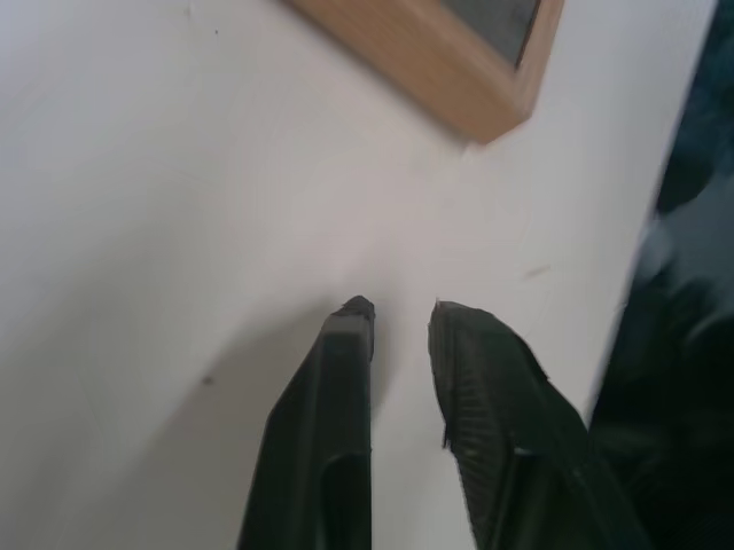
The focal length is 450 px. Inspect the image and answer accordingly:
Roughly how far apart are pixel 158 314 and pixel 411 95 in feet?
0.31

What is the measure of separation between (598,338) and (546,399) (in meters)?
0.11

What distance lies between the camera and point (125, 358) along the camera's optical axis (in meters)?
0.08

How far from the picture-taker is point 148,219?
0.09 m

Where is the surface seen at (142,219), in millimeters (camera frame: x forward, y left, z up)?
(90, 45, 12)

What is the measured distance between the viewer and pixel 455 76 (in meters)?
0.12

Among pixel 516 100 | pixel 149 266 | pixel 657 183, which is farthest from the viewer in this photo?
pixel 657 183

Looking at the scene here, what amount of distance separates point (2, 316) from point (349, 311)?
0.06m

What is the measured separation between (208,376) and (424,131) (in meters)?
0.09

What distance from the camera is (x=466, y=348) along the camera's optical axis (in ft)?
0.26

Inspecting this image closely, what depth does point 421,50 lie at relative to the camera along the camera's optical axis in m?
0.12

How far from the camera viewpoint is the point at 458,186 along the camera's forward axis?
0.455 feet

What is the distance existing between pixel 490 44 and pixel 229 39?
0.07 metres

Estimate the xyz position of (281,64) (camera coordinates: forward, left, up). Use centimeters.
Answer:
(11.4, 2.2, 5.4)

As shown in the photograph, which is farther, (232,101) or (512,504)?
(232,101)

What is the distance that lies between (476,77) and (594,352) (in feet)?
0.33

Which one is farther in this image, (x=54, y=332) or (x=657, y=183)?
(x=657, y=183)

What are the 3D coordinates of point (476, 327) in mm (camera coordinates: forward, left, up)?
(81, -20, -9)

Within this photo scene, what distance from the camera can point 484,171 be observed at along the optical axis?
5.73 inches

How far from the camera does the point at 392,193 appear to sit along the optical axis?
125mm

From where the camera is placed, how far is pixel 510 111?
0.411 ft

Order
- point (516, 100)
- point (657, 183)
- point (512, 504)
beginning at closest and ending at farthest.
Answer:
point (512, 504) → point (516, 100) → point (657, 183)

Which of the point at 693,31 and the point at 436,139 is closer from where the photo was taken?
the point at 436,139
